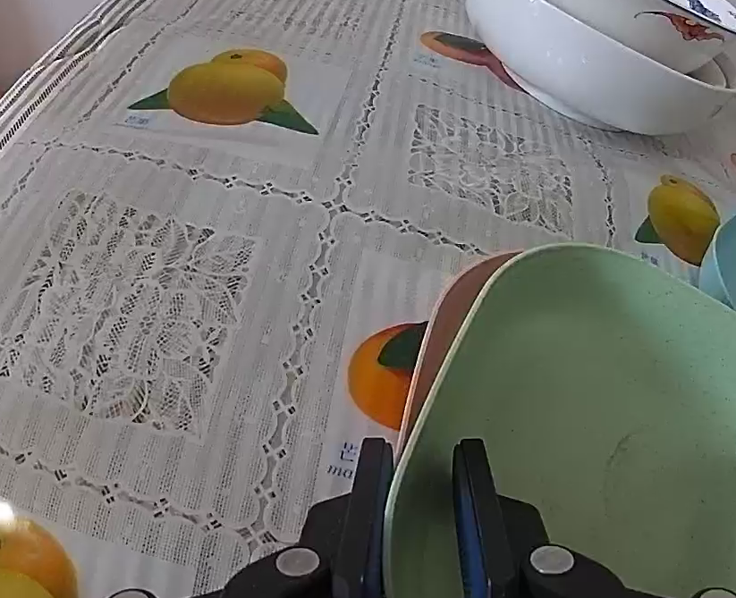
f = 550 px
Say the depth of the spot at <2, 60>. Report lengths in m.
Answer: 0.462
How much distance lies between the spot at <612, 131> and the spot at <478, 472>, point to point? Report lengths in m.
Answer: 0.280
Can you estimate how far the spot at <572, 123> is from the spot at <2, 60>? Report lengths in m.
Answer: 0.571
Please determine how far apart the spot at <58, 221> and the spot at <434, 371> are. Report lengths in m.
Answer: 0.148
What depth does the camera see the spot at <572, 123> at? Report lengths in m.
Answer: 0.300
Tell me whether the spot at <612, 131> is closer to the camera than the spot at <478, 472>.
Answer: no
